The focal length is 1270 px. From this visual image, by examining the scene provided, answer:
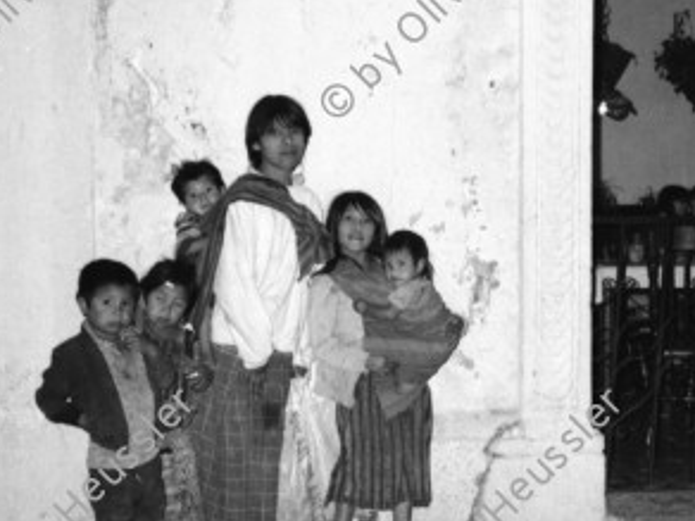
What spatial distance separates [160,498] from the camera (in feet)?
15.9

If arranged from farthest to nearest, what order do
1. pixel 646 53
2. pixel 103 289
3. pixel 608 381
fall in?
pixel 646 53 → pixel 608 381 → pixel 103 289

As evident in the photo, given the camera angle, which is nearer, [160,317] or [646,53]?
[160,317]

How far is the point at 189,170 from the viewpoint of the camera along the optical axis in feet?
16.9

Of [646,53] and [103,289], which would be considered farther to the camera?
[646,53]

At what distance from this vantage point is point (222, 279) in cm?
475

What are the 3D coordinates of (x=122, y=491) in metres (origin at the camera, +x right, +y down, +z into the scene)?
(-0.81, 0.84, 4.73)

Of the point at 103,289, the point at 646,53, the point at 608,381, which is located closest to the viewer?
the point at 103,289

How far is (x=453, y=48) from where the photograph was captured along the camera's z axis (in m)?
5.41

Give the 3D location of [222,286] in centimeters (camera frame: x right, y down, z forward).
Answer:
(-46, 10, 475)

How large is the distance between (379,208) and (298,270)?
0.59 meters

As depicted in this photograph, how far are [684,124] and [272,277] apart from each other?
32.3 ft

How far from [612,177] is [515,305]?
8352 millimetres

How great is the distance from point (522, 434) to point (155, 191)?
1.86 meters

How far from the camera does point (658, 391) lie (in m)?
5.92

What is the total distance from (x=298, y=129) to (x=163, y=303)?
0.84 m

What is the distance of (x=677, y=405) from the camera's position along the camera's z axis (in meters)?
7.90

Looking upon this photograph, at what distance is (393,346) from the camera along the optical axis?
5.03 metres

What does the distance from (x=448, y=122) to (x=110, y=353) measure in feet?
5.72

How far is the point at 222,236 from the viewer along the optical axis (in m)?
4.78

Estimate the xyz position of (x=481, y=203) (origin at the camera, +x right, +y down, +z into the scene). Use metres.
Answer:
(0.58, -0.25, 5.47)

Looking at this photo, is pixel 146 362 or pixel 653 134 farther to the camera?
pixel 653 134

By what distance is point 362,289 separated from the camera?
5.00 m
